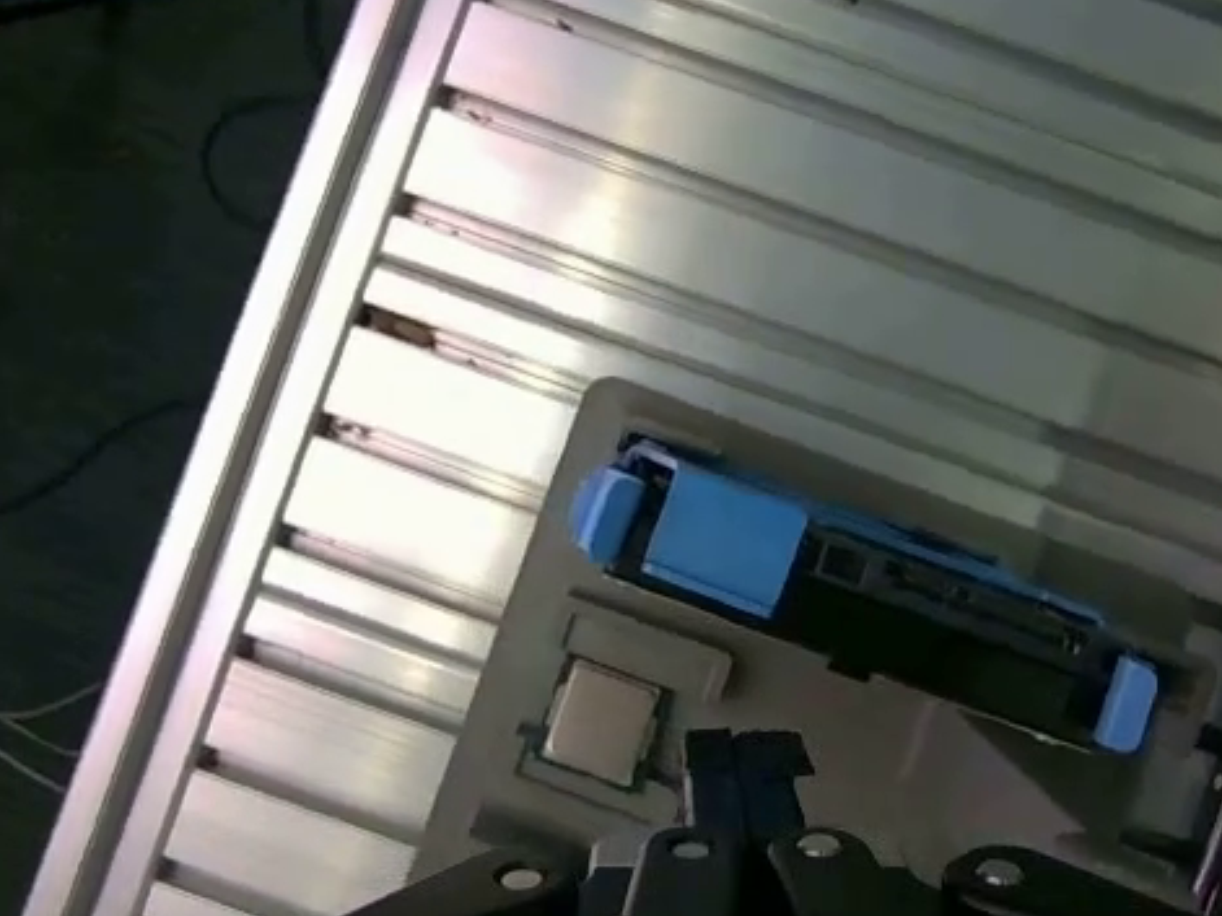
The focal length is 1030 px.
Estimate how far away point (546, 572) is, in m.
0.34
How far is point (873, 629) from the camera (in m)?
0.20
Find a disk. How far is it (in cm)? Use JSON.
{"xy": [886, 590], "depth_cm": 19.6}
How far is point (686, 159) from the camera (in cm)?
35.6
